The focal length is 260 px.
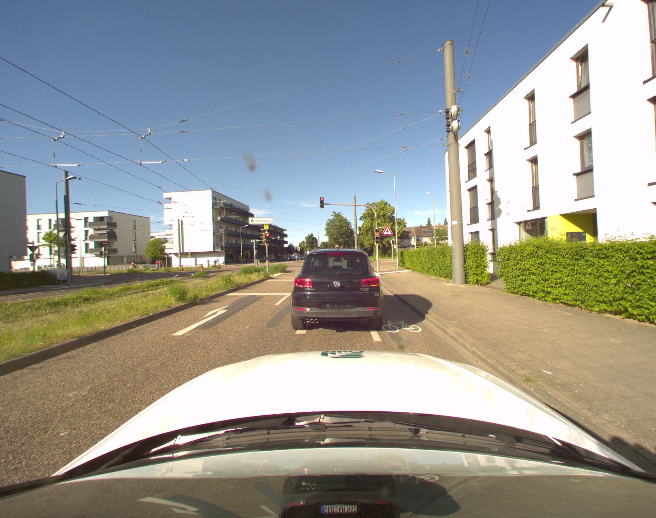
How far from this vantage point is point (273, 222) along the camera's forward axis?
19.9 m

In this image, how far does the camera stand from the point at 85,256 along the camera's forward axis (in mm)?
61581

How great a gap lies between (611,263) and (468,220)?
13191 mm

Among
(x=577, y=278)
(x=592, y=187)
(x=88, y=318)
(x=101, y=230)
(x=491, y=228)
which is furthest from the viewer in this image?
(x=101, y=230)

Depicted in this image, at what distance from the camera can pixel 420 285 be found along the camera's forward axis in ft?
35.8

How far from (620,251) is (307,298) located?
19.2 ft

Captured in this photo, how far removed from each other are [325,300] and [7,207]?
3087 centimetres

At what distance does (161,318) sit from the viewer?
21.8 feet

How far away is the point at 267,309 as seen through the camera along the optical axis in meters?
7.39

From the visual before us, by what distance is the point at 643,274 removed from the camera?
4.25 m

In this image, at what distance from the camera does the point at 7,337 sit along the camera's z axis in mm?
4922

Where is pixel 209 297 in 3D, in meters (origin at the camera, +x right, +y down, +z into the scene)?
(-4.11, 1.31, 9.40)

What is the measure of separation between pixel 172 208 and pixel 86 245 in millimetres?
22677

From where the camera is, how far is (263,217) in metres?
19.7

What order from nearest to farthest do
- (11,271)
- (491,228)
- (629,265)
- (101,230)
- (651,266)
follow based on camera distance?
(651,266), (629,265), (491,228), (11,271), (101,230)

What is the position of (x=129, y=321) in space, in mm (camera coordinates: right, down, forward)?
(-4266, 1326, 5901)

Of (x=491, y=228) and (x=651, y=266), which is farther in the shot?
(x=491, y=228)

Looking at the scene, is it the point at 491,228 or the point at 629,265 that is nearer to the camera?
the point at 629,265

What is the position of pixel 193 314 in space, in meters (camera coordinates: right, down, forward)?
(-3.47, 1.41, 7.01)

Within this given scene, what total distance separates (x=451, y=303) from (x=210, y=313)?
20.8 ft

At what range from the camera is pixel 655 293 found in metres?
4.20

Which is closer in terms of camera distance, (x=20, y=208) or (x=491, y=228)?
(x=491, y=228)

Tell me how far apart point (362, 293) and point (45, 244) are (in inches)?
2757
